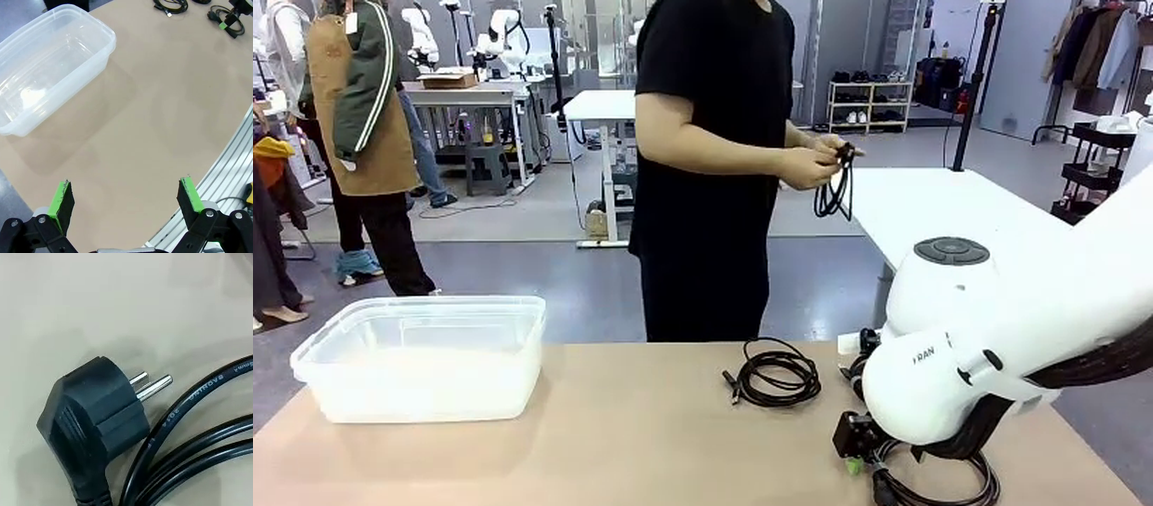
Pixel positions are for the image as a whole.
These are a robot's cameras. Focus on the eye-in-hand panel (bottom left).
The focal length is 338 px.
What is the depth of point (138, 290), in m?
0.142
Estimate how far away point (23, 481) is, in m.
0.157
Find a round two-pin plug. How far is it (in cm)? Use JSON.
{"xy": [97, 418], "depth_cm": 12.0}
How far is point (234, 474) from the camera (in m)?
0.159
